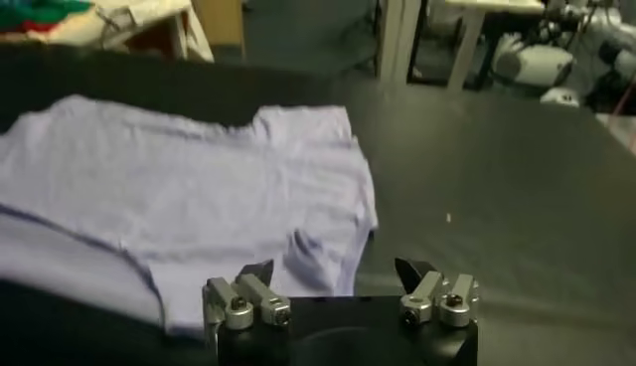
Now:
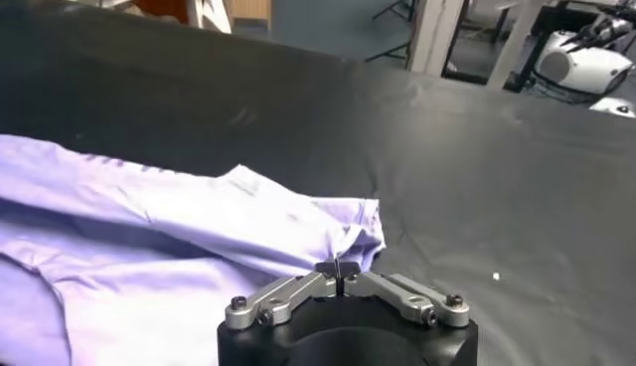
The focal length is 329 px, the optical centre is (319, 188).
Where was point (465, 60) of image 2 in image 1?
[428, 65]
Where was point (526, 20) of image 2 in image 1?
[474, 28]
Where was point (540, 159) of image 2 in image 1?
[480, 140]
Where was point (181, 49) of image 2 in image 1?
[188, 80]
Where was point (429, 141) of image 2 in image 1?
[397, 135]
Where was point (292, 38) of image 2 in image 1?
[266, 59]
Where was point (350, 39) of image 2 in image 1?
[320, 55]
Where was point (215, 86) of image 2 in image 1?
[223, 107]
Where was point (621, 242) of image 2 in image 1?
[537, 190]
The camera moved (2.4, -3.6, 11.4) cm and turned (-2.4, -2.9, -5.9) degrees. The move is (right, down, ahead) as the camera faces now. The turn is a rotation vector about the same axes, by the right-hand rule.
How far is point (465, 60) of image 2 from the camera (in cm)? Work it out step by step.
Same point in image 1: (428, 65)
Lens distortion: small
With the camera's turn undone = (428, 65) rotated by (2.4, 2.9, 5.9) degrees = (462, 60)
Disparity in x = 462 - 465 = -3 px, too small to triangulate
Depth ≈ 254.8 cm
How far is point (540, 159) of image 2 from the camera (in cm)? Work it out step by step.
Same point in image 1: (480, 140)
Lens distortion: small
With the camera's turn undone = (480, 140) rotated by (2.4, 2.9, 5.9) degrees = (507, 143)
Disparity in x = 507 - 540 = -33 px
Pixels from centre = 507 - 319 = 188 px
Depth = (focal length · move right - pixels from centre · move ahead) / disparity = (329 · 2.4 - 188 · 11.4) / (-33) = (789.6 - 2143.2) / (-33) = -1353.6 / (-33) = 41.0 cm
